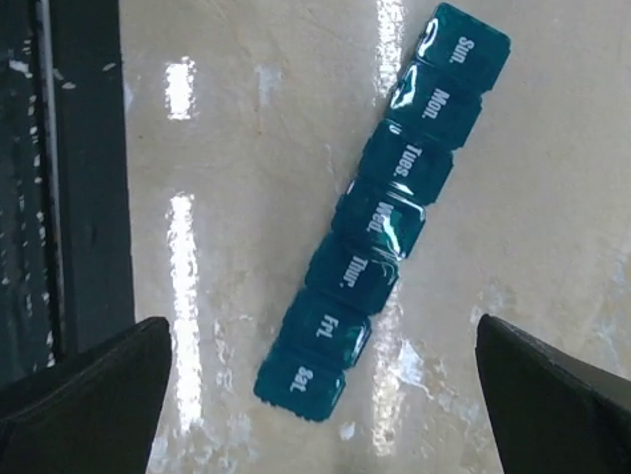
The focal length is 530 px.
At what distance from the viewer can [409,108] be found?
0.24 metres

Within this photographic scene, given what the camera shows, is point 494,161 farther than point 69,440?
Yes

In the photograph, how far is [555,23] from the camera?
0.858 ft

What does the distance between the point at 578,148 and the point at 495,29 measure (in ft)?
0.25

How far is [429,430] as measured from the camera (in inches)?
10.73

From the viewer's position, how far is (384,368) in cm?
27.0

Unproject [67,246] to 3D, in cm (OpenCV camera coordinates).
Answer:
(-12.4, 0.5, 26.3)

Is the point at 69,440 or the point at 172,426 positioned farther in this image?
the point at 172,426

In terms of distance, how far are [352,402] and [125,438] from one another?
0.568 ft

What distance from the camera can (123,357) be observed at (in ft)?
0.37

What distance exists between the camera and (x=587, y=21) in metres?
0.26

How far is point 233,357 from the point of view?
0.27 m

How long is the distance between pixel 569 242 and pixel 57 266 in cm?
26.1

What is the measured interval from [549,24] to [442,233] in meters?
0.12

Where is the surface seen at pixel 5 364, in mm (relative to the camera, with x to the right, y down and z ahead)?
(-155, 64, 260)

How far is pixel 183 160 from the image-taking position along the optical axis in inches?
10.28

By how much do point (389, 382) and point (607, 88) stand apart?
0.614ft

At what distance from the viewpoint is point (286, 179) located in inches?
10.35

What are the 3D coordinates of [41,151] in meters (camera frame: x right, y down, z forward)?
(-0.133, -0.042, 0.258)

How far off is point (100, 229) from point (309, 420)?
14.0 cm

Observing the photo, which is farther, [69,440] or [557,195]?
[557,195]
